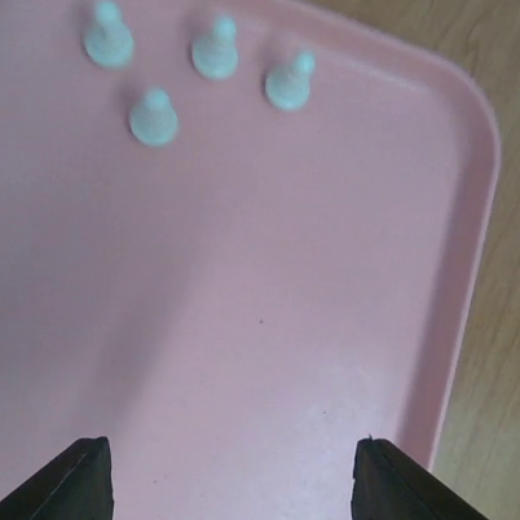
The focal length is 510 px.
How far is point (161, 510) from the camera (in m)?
0.17
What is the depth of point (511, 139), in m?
0.20
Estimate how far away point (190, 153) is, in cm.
17.3
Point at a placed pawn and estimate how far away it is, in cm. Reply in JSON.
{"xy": [214, 49], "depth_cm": 16.6}
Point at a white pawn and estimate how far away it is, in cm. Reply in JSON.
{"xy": [108, 40], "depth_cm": 15.8}
